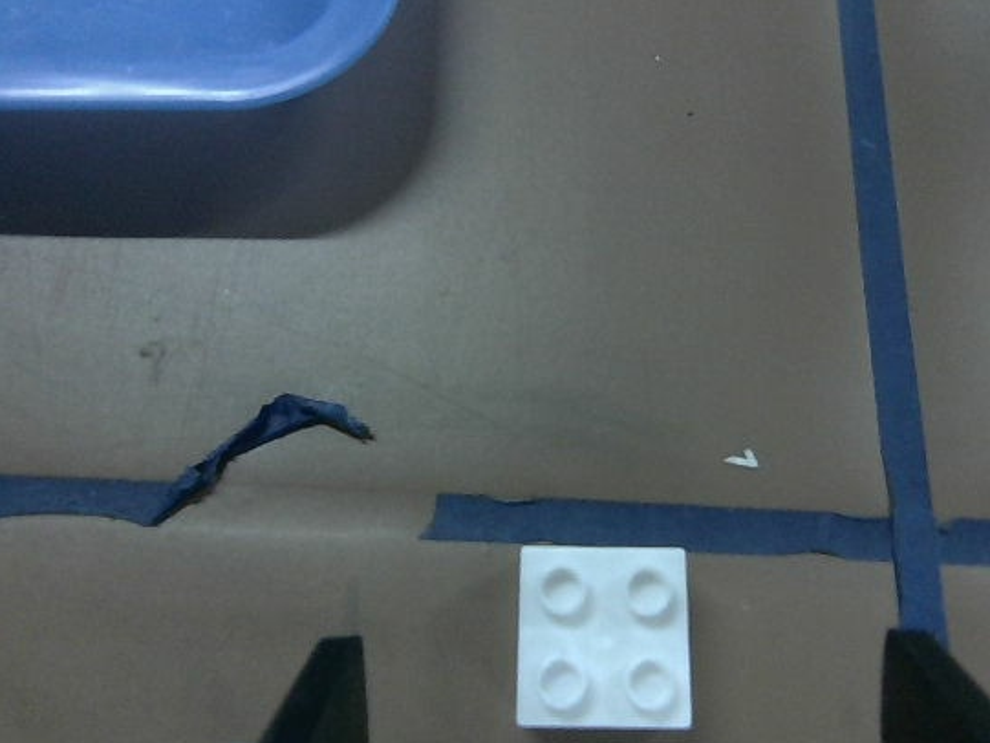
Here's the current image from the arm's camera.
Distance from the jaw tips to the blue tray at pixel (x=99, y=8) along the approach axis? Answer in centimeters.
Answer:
8.3
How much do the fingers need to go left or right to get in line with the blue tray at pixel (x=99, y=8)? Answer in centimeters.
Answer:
left by 13.5
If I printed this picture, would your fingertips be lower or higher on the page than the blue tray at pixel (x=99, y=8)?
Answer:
lower
